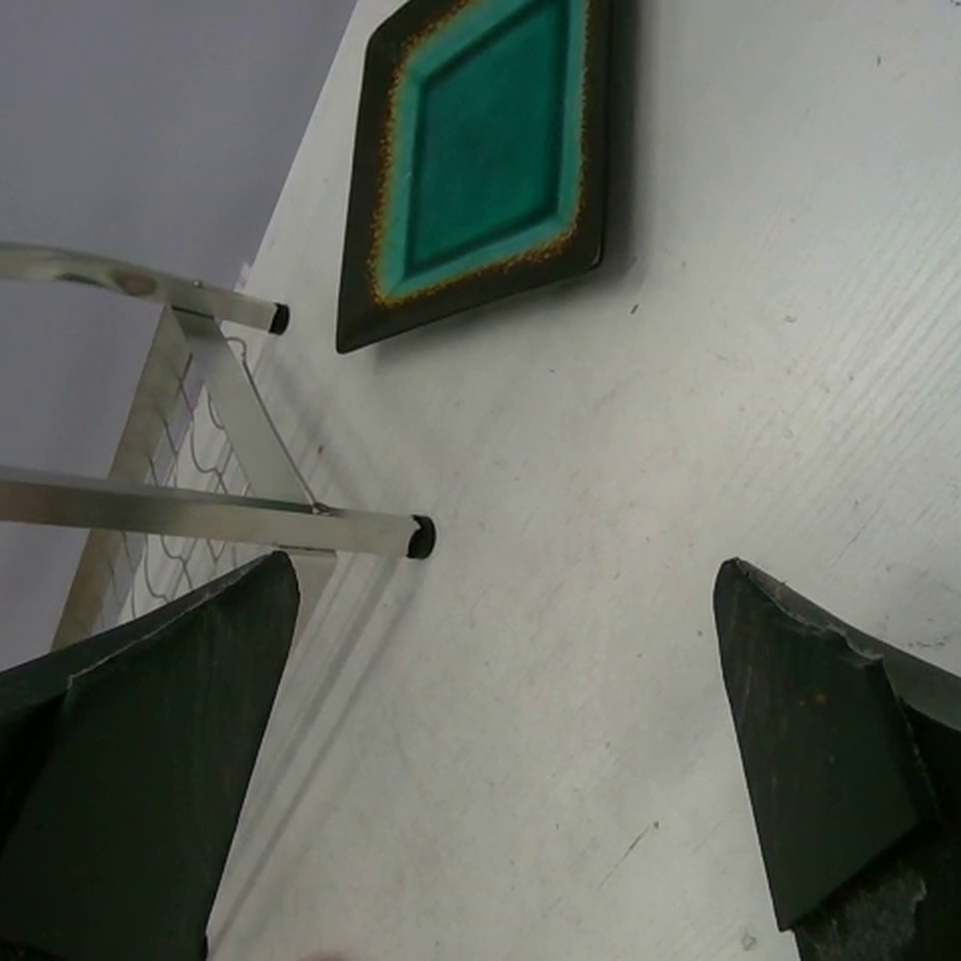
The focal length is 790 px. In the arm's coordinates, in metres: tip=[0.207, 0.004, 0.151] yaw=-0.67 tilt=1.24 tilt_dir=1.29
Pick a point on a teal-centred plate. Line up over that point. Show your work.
Teal-centred plate: pixel (477, 185)
Spot straight below the gripper: (856, 603)
Offset right in the picture ~ -0.178 m
Offset up in the picture ~ 0.216 m
Picture right, in the arm's axes = (cos(yaw), sin(yaw)) = (cos(-0.67), sin(-0.67)) = (0.784, -0.621)
Picture up, in the arm's axes = (-sin(yaw), cos(yaw)) = (0.621, 0.784)
Move = offset right * picture right + offset up * picture up = -0.178 * (0.784, -0.621) + 0.216 * (0.621, 0.784) = (-0.005, 0.280) m
Goal = tip + move = (0.207, 0.004) + (-0.005, 0.280) = (0.202, 0.284) m
Length of the move = sqrt((-0.005)**2 + 0.280**2) = 0.280 m
Lined up already (within 0.02 m)? 0.280 >= 0.02, so no
